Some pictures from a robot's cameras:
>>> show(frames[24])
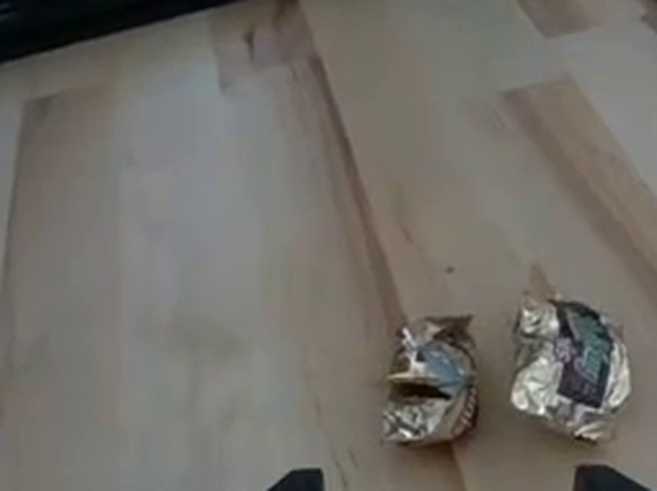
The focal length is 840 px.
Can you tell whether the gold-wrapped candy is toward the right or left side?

right

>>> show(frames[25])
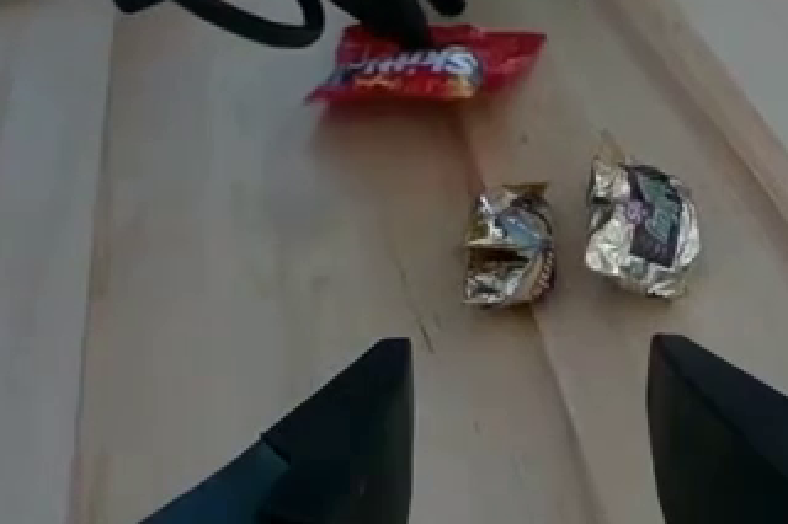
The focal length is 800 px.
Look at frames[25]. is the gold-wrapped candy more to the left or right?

right

